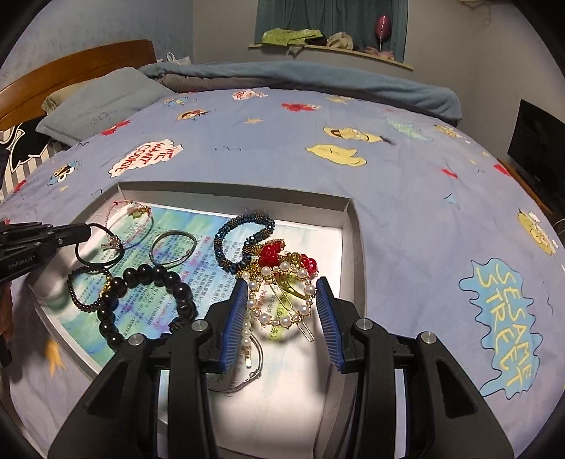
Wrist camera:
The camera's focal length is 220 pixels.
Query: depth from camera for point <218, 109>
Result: Approximately 23.3 inches
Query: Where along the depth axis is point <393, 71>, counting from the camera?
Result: Approximately 57.0 inches
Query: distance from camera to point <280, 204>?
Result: Approximately 7.7 inches
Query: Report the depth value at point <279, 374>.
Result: Approximately 4.2 inches
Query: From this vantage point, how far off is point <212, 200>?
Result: Approximately 8.3 inches
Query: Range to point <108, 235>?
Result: Approximately 7.8 inches
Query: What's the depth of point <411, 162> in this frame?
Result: Approximately 12.8 inches
